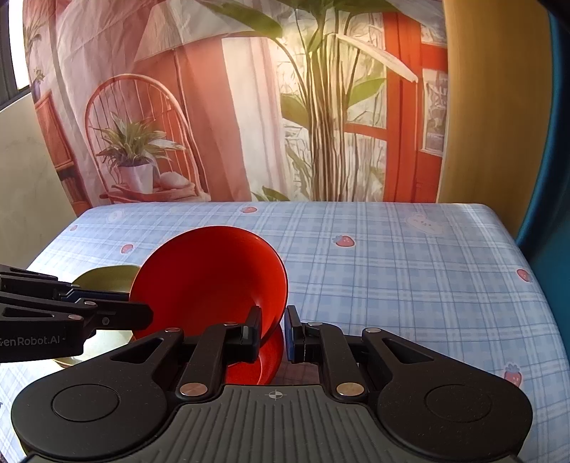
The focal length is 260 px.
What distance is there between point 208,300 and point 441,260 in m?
0.281

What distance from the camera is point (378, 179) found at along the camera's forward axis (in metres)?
0.448

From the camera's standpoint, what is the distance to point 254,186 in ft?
1.859

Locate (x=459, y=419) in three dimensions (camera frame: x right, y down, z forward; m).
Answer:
(0.040, 0.037, 0.038)

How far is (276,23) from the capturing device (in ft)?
1.078

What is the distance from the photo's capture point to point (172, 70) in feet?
1.408

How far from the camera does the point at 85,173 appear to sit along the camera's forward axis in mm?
724

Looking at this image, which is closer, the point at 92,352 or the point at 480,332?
the point at 480,332

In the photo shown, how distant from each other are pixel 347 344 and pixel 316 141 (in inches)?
17.38

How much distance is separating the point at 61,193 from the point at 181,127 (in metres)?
0.757

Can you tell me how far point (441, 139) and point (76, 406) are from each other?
510 millimetres

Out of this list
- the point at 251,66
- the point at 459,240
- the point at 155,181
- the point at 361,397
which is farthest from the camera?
the point at 155,181

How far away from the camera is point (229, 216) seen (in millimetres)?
446

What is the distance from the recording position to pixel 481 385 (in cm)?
4.6

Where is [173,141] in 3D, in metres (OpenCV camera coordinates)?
(-0.225, -0.244, 0.545)

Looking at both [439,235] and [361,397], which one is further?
[439,235]

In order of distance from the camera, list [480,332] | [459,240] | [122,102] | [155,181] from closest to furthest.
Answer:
[480,332] < [459,240] < [122,102] < [155,181]

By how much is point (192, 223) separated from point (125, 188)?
414 millimetres

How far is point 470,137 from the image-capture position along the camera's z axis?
1.174 feet

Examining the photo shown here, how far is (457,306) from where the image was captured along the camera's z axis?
0.234 metres

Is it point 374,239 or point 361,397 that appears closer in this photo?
point 361,397

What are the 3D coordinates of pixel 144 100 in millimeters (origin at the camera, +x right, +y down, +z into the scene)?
(-294, -338, 492)

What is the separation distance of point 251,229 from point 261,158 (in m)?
0.191
